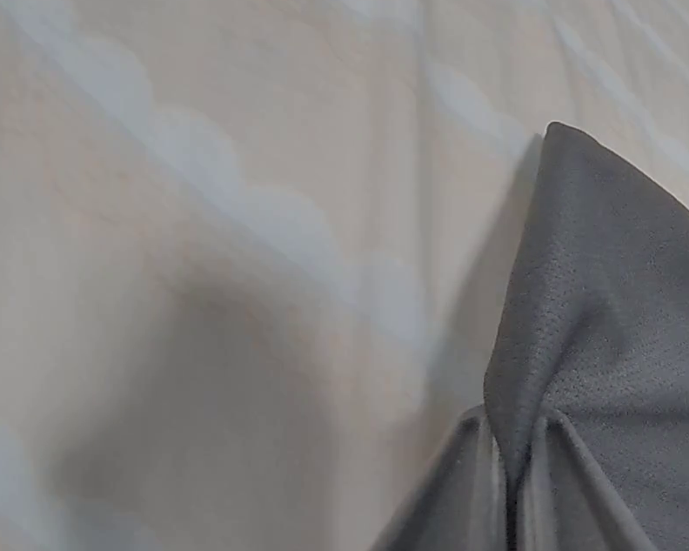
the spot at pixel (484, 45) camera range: 5.6 in.
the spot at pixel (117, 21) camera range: 4.0 in.
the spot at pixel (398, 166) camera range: 4.7 in.
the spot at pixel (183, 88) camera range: 4.1 in.
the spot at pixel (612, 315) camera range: 4.5 in.
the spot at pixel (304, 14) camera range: 4.7 in.
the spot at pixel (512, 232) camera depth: 4.9 in.
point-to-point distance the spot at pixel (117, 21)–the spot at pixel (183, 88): 1.0 in.
